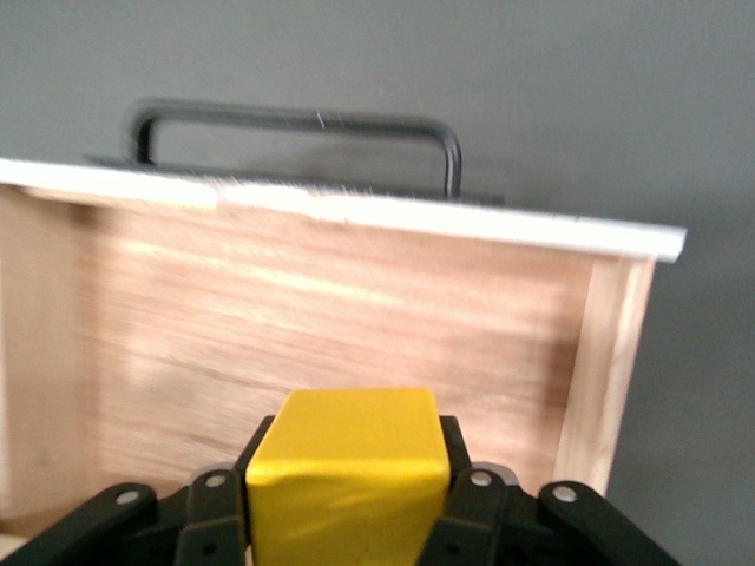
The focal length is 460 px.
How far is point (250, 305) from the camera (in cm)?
28.1
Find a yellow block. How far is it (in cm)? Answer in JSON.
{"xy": [347, 472], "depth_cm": 10.9}
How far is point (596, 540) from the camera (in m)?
0.091
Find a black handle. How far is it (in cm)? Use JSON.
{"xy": [137, 156], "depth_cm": 27.1}
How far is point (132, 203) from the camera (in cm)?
27.2
